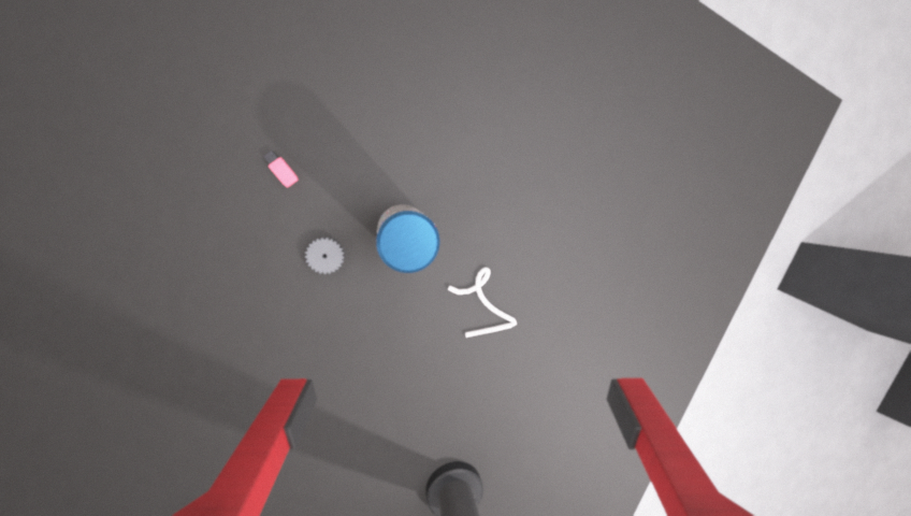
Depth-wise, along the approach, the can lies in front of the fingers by 252 mm.
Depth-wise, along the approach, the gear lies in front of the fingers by 326 mm.
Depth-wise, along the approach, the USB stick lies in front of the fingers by 351 mm.
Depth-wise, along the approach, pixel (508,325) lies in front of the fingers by 351 mm.
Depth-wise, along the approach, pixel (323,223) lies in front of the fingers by 350 mm.
